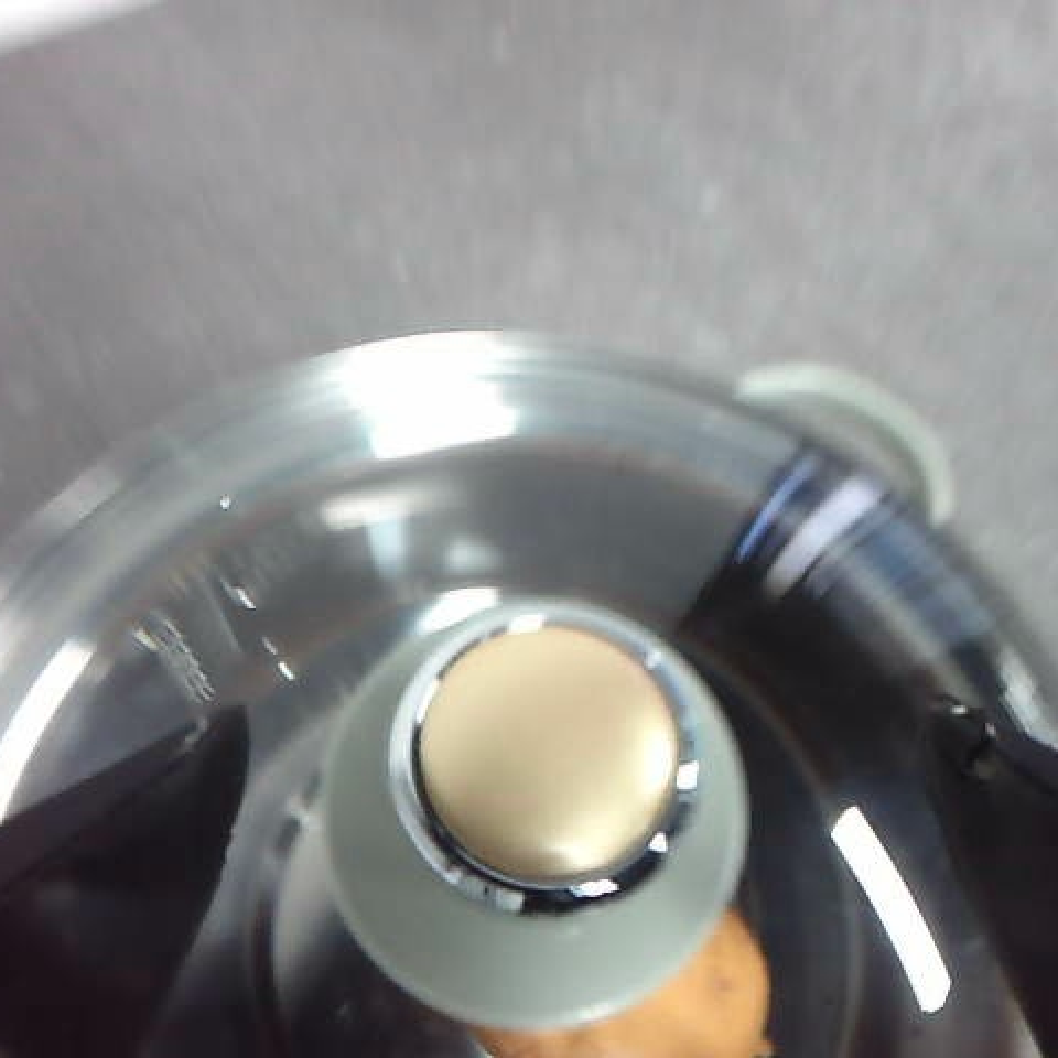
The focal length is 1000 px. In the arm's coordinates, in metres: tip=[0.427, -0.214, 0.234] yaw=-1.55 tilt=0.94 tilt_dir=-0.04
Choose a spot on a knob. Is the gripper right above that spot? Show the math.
Knob: pixel (541, 816)
Going straight down, the gripper lands at: (579, 782)
Gap right in the image ≈ -0.005 m
Gap up in the image ≈ -0.006 m
Image right, in the arm's axes = (cos(yaw), sin(yaw)) = (cos(-1.55), sin(-1.55)) = (0.021, -1.000)
Image up, in the arm's axes = (-sin(yaw), cos(yaw)) = (1.000, 0.021)
Move = gap right × image right + gap up × image up = -0.005 × (0.021, -1.000) + (-0.006) × (1.000, 0.021) = (-0.006, 0.005) m
Goal = tip + move = (0.427, -0.214) + (-0.006, 0.005) = (0.421, -0.209) m
Length of the move = √((-0.006)² + 0.005²) = 0.008 m
Lined up (within 0.02 m)? 0.008 < 0.02, so yes
